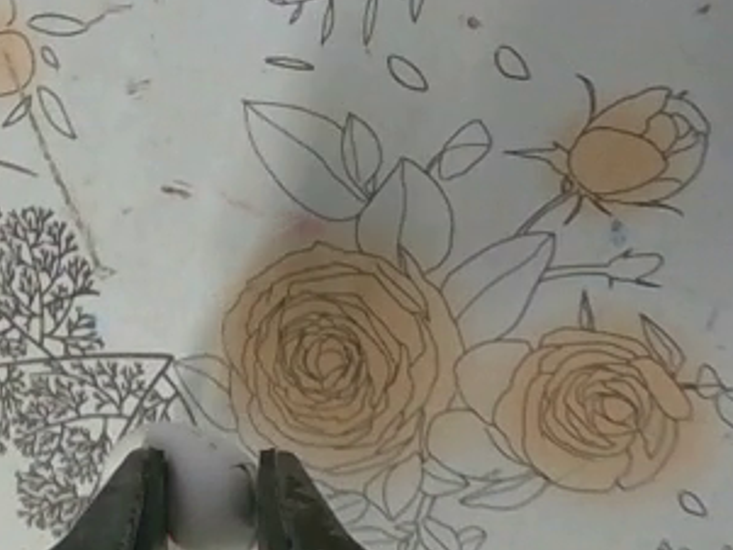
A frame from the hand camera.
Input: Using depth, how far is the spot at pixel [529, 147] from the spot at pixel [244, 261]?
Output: Close to 4.9 centimeters.
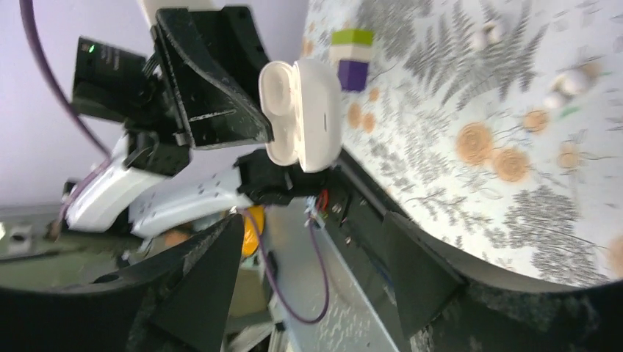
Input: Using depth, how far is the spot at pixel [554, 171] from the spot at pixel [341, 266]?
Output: Close to 35.7 centimeters.
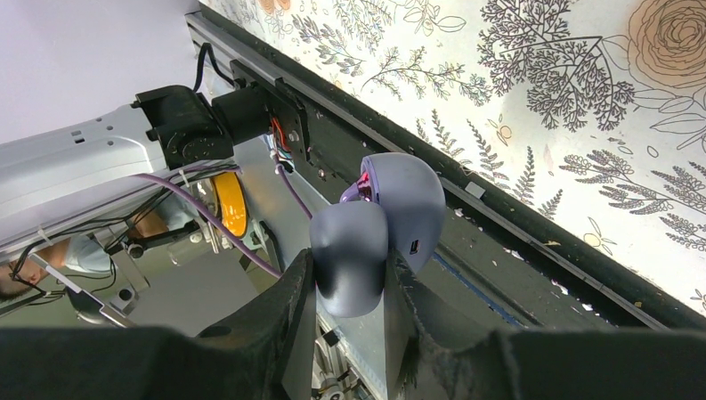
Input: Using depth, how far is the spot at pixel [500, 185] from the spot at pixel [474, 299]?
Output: Close to 11.3 centimeters.
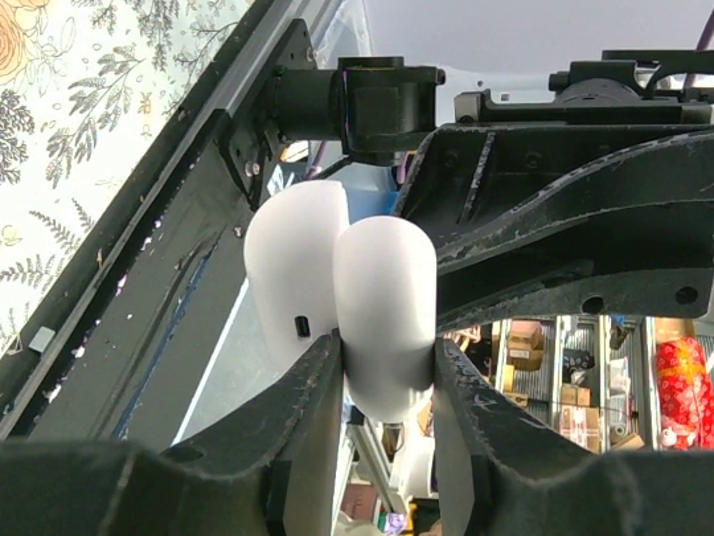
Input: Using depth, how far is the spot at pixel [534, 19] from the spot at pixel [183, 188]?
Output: Close to 54.3 centimeters.
